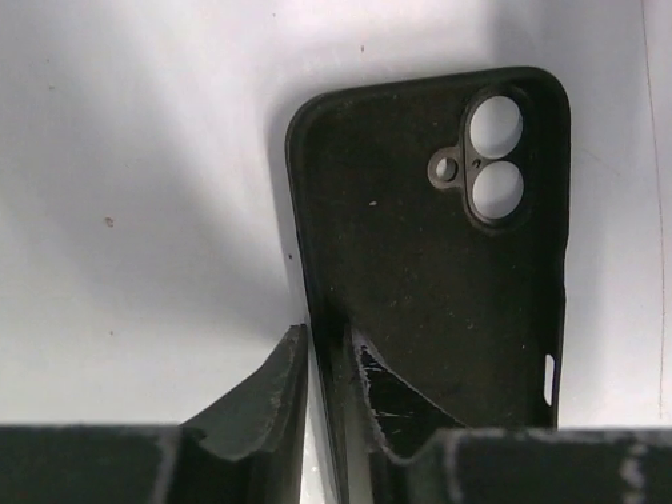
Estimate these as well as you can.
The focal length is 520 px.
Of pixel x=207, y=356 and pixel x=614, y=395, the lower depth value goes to pixel x=207, y=356.
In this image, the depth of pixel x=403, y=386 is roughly ten centimetres.
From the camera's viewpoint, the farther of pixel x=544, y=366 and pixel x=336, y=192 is pixel x=544, y=366.
